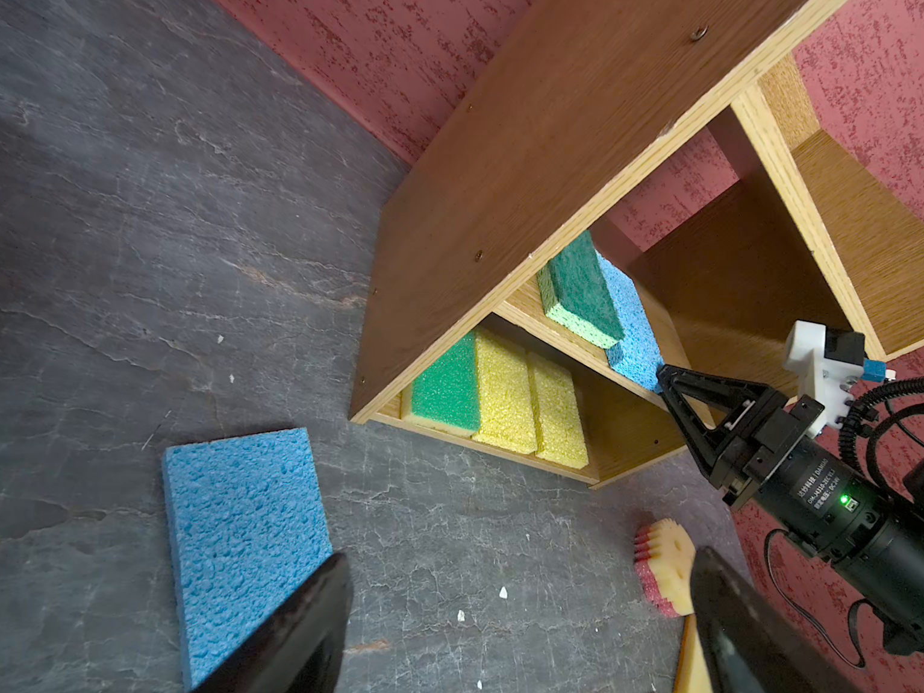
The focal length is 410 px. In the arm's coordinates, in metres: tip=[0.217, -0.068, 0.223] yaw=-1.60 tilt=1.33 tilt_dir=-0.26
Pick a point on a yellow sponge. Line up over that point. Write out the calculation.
Yellow sponge: pixel (505, 394)
Spot straight below the gripper: (217, 682)
Gap right in the image ≈ 0.156 m
Gap up in the image ≈ 0.231 m
Image right, in the arm's axes = (cos(yaw), sin(yaw)) = (cos(-1.60), sin(-1.60)) = (-0.029, -1.000)
Image up, in the arm's axes = (-sin(yaw), cos(yaw)) = (1.000, -0.029)
Move = gap right · image right + gap up · image up = 0.156 · (-0.029, -1.000) + 0.231 · (1.000, -0.029) = (0.226, -0.163) m
Target = tip + move = (0.217, -0.068) + (0.226, -0.163) = (0.443, -0.231) m
Distance to move = √(0.226² + (-0.163)²) = 0.279 m
Already lined up (within 0.02 m)? 0.279 ≥ 0.02, so no
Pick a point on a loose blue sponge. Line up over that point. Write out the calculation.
Loose blue sponge: pixel (241, 539)
Spot straight below the gripper: (217, 682)
Gap right in the image ≈ -0.018 m, ignoring height (the point only appears right of the landing spot because of the viewpoint)
Gap up in the image ≈ 0.059 m
Image right, in the arm's axes = (cos(yaw), sin(yaw)) = (cos(-1.60), sin(-1.60)) = (-0.029, -1.000)
Image up, in the arm's axes = (-sin(yaw), cos(yaw)) = (1.000, -0.029)
Move = gap right · image right + gap up · image up = -0.018 · (-0.029, -1.000) + 0.059 · (1.000, -0.029) = (0.060, 0.016) m
Target = tip + move = (0.217, -0.068) + (0.060, 0.016) = (0.277, -0.052) m
Distance to move = √(0.060² + 0.016²) = 0.062 m
Already lined up (within 0.02 m)? 0.062 ≥ 0.02, so no
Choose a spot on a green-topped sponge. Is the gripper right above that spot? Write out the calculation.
Green-topped sponge: pixel (448, 382)
Spot straight below the gripper: (217, 682)
Gap right in the image ≈ 0.084 m
Gap up in the image ≈ 0.204 m
Image right, in the arm's axes = (cos(yaw), sin(yaw)) = (cos(-1.60), sin(-1.60)) = (-0.029, -1.000)
Image up, in the arm's axes = (-sin(yaw), cos(yaw)) = (1.000, -0.029)
Move = gap right · image right + gap up · image up = 0.084 · (-0.029, -1.000) + 0.204 · (1.000, -0.029) = (0.202, -0.090) m
Target = tip + move = (0.217, -0.068) + (0.202, -0.090) = (0.419, -0.158) m
Distance to move = √(0.202² + (-0.090)²) = 0.221 m
Lined up (within 0.02 m)? 0.221 ≥ 0.02, so no
